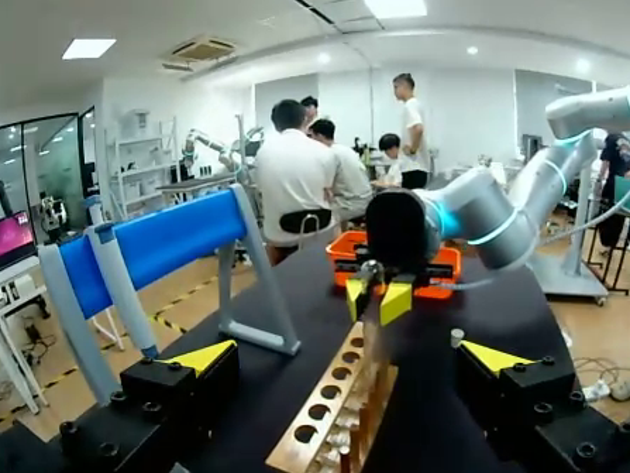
Input: Please tell me whether the rack @ (x=333, y=414) or the spot at (x=437, y=270) is farther from the camera.
Output: The more distant is the spot at (x=437, y=270).
Input: From where this photo was taken, how far away is the spot at (x=128, y=246)? Roughly is fine.
Output: About 0.3 metres.
Input: How far from the camera would you say the spot at (x=526, y=342) is? Roughly is fine.
Output: I'd estimate 0.4 metres.
Input: From this vantage point, how far off is the spot at (x=261, y=6)? Roughly is fine.
Output: Depth: 2.4 metres.
Input: Could you estimate how far the spot at (x=213, y=263) is from the camera? Roughly is fine.
Output: Depth: 2.9 metres.
Input: How far away does the spot at (x=206, y=312) sit from the point where this was shot? Roughly is fine.
Output: The camera is 2.0 metres from the spot at (x=206, y=312).
Input: If I'm looking through this camera, how far away is the spot at (x=178, y=115)? Roughly is fine.
Output: The spot at (x=178, y=115) sits about 4.8 metres away.
Input: What distance is there between the spot at (x=437, y=270) and the rack @ (x=333, y=414)? Roughly is fine.
Output: 0.2 metres or so.
